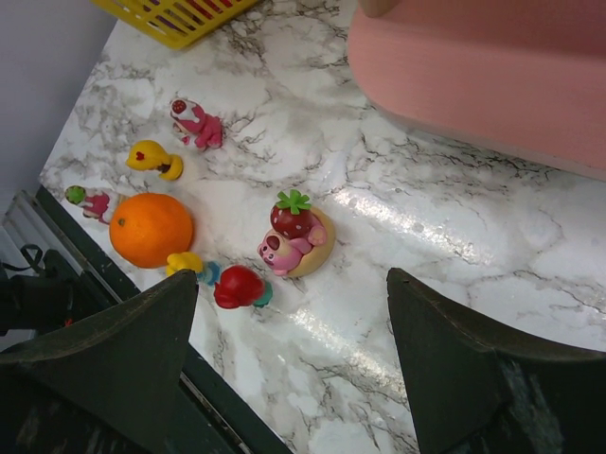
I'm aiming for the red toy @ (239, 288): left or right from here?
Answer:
left
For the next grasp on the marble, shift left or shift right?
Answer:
right
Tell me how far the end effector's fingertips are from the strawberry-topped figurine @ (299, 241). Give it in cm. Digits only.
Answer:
13.0
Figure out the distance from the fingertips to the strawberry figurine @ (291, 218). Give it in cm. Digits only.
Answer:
12.3
